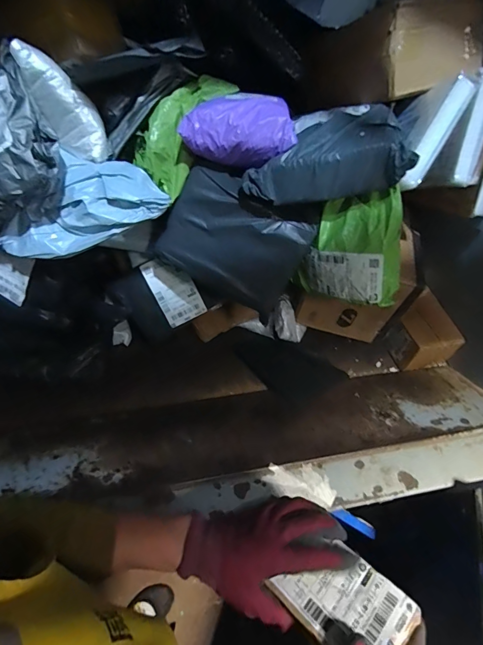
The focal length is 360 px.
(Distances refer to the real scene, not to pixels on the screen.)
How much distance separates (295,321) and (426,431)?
0.306m

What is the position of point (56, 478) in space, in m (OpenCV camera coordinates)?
(-0.259, 0.218, 0.508)

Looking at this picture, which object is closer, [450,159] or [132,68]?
[132,68]

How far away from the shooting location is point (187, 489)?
0.495 meters

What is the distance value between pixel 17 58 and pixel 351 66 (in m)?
0.431

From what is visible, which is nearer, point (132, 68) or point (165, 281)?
point (132, 68)

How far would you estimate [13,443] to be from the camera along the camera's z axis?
57.7 centimetres

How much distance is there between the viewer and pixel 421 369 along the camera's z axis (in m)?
0.739

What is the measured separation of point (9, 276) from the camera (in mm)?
596

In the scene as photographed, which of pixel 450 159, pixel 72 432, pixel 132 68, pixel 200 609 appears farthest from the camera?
pixel 200 609

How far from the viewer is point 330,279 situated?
0.549 m

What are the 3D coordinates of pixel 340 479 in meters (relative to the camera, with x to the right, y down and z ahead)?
(0.141, 0.224, 0.518)

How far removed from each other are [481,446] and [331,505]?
26.3 cm

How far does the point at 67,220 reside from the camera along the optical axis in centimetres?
50.1

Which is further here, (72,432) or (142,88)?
(72,432)

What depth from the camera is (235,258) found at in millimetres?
557

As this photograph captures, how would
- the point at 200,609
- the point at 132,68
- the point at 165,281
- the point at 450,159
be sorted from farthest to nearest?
the point at 200,609
the point at 165,281
the point at 450,159
the point at 132,68

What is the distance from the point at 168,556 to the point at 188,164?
49.1 cm

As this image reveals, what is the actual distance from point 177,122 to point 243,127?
0.308 ft

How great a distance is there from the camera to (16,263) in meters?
0.583

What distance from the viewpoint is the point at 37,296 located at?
59.3cm

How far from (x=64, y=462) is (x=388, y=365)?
0.614 meters

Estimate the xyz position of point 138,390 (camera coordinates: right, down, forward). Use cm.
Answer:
(-19.3, 12.7, 67.8)
